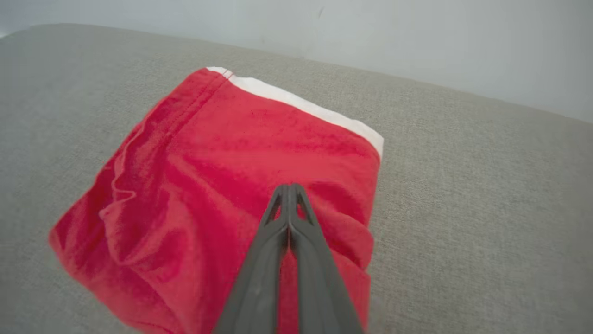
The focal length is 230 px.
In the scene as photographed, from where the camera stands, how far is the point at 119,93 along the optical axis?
0.784 feet

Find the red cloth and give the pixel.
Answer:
[222, 176]

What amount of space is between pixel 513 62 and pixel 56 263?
0.625 meters

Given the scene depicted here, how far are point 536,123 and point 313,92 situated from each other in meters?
0.285

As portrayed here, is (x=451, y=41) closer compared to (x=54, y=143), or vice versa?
(x=54, y=143)

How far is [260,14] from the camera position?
0.419 m

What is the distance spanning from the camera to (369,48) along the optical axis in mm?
418

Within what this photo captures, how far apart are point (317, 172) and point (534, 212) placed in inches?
7.67

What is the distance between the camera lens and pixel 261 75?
283 mm

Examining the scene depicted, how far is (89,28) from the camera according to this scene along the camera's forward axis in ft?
1.134

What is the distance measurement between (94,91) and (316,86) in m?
0.247

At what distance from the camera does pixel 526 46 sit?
345 millimetres

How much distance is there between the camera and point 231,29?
1.492 ft

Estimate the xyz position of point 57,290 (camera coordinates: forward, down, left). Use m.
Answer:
(0.134, 0.078, 0.149)

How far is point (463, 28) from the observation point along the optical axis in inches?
13.94

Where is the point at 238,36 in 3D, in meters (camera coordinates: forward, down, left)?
(0.463, -0.267, 0.115)

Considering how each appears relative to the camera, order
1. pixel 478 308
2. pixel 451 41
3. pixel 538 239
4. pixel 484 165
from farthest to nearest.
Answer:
pixel 451 41
pixel 484 165
pixel 538 239
pixel 478 308

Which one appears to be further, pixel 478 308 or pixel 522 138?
pixel 522 138
